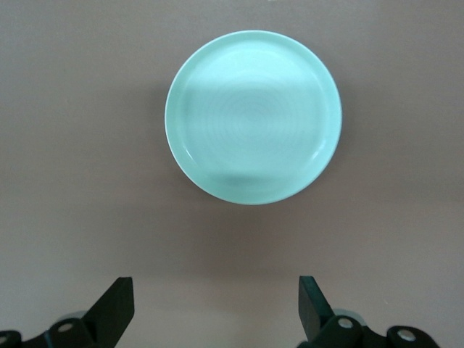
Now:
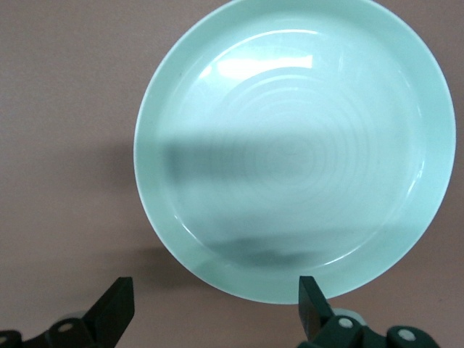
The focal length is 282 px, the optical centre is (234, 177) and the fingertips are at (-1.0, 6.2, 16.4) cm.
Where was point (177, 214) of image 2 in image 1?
[183, 143]
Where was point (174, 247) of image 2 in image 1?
[182, 165]
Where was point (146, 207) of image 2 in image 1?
[168, 135]
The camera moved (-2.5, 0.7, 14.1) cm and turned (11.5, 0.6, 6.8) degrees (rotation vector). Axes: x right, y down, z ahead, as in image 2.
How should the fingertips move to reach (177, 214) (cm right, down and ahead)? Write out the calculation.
In image 1: (183, 143)
Lens distortion: small, but the shift is too small to rely on once the turn is undone
Estimated depth ≈ 18.7 cm
Right of the camera = (x − centre x) × depth ÷ focal length = (177 − 234) × 18.7 ÷ 282 = -3.8 cm
Down from the camera = (y − centre y) × depth ÷ focal length = (214 − 177) × 18.7 ÷ 282 = 2.5 cm
From the fingertips = (right, down, depth) − fingertips = (-3.8, 2.5, 18.7) − (-1.0, 6.2, 16.4) = (-2.8, -3.7, 2.3) cm
If I closed now, would that point be between the fingertips? no
